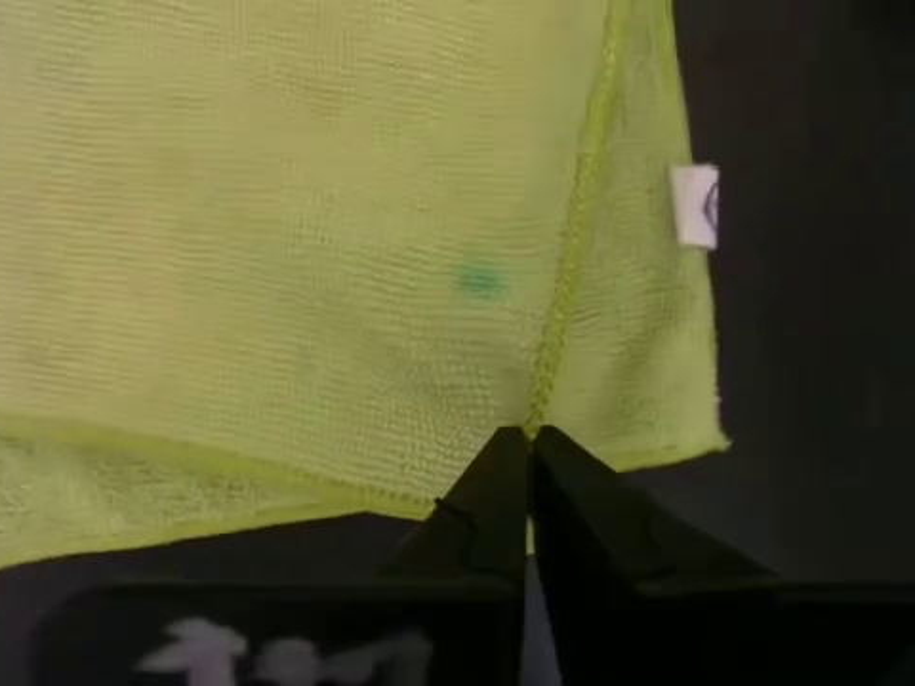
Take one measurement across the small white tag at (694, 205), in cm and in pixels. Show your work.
Actual span ≈ 2.2 cm
Endpoints: (694, 164), (694, 246)
Apparent span = 246 − 164 = 82 px
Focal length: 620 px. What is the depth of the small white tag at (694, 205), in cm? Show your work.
Distance from the camera = focal length × actual span ÷ apparent span = 620 × 2.2 ÷ 82 = 16.6 cm
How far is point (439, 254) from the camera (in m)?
0.145
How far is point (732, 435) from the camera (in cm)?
17.2
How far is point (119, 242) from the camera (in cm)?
14.4
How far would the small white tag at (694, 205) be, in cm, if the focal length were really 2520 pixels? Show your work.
Distance from the camera = focal length × actual span ÷ apparent span = 2520 × 2.2 ÷ 82 = 67.6 cm
